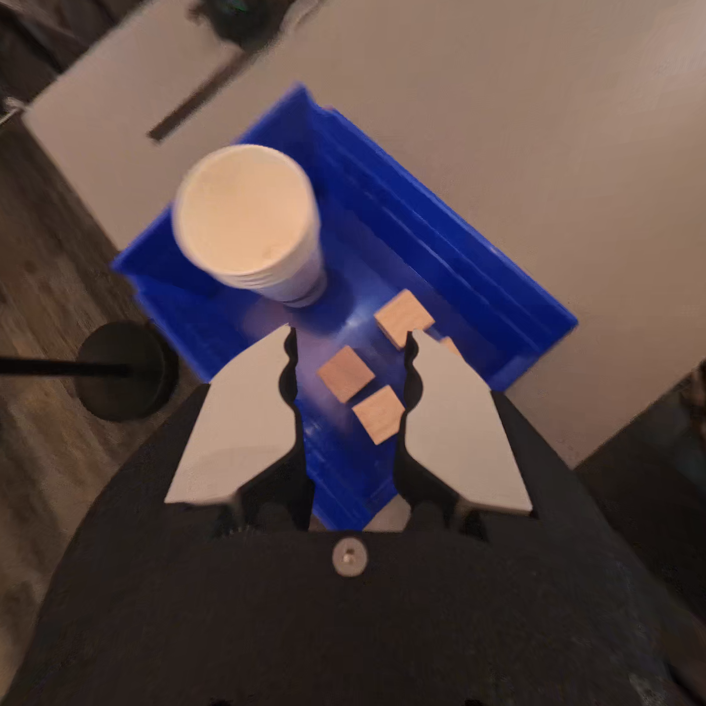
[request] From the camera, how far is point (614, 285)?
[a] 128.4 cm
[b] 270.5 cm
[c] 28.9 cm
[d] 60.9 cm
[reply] c
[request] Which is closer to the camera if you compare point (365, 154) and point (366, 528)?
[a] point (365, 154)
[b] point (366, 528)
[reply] a
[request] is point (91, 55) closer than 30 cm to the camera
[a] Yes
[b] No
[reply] b
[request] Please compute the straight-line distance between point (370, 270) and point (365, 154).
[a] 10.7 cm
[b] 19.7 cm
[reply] a
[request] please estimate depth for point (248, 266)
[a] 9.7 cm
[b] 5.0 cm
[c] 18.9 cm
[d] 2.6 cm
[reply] c
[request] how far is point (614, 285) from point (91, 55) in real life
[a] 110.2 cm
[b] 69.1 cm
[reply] b
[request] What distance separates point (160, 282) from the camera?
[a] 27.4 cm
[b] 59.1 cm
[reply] a
